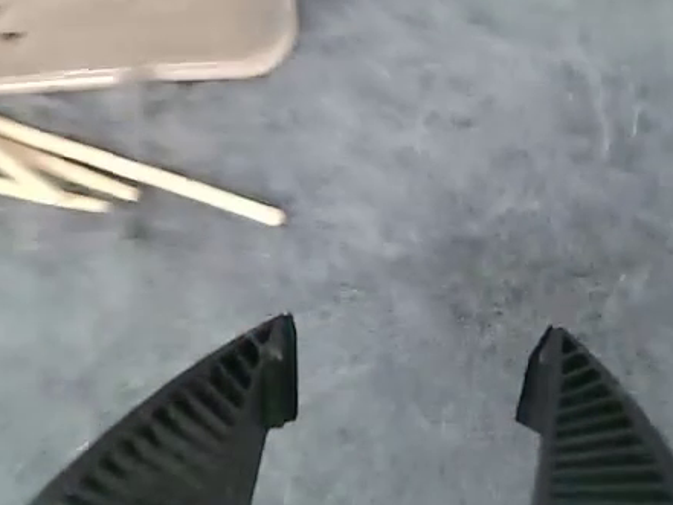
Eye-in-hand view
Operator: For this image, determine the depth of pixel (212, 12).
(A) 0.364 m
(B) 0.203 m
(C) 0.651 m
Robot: (B) 0.203 m
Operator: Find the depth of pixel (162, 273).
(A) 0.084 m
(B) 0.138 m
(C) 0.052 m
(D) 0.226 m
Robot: (D) 0.226 m
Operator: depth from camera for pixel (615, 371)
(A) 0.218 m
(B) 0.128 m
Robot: (A) 0.218 m
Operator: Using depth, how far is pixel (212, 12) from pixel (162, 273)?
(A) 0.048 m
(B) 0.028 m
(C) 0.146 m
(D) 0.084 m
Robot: (D) 0.084 m
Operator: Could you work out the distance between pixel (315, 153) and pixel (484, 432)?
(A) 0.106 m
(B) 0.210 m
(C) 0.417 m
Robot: (A) 0.106 m
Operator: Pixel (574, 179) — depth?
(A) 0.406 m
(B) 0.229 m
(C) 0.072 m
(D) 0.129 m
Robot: (B) 0.229 m
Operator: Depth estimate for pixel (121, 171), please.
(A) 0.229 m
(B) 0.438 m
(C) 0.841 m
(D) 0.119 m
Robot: (A) 0.229 m
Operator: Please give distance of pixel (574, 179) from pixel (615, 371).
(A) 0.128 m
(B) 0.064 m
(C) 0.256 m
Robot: (B) 0.064 m
